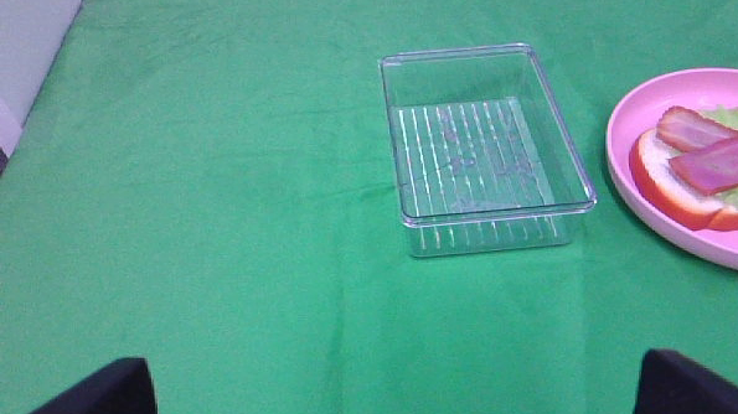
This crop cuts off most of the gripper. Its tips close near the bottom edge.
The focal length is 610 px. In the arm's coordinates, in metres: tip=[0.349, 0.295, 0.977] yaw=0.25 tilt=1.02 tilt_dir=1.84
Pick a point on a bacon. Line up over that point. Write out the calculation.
Bacon: at (732, 162)
Going straight down, the gripper lands: below the picture
Error right in the picture ≈ 0.252 m
Error up in the picture ≈ 0.274 m
Picture right, in the arm's axes = (cos(yaw), sin(yaw)) = (cos(0.25), sin(0.25)) = (0.969, 0.247)
Picture up, in the arm's axes = (-sin(yaw), cos(yaw)) = (-0.247, 0.969)
Move = error right × picture right + error up × picture up = 0.252 × (0.969, 0.247) + 0.274 × (-0.247, 0.969) = (0.177, 0.328) m
Goal = tip + move = (0.349, 0.295) + (0.177, 0.328) = (0.526, 0.623) m
Length of the move = √(0.177² + 0.328²) = 0.373 m
Lined up before the move (within 0.02 m)? 0.373 ≥ 0.02, so no
